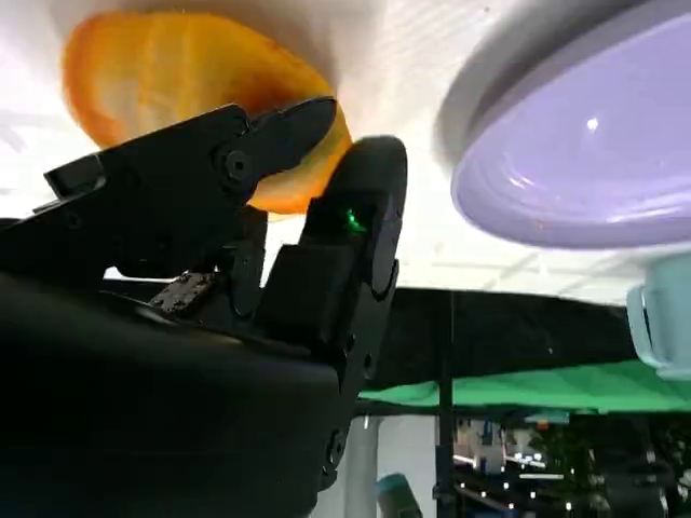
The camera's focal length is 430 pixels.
Of the point at column 586, row 158 and the point at column 446, row 378, is the latter farther from the camera?
yes
How far from the camera would you say the point at column 666, row 140 is?
19.2 centimeters
At what distance from the camera does the point at column 627, row 109 appear?
17.4 centimeters
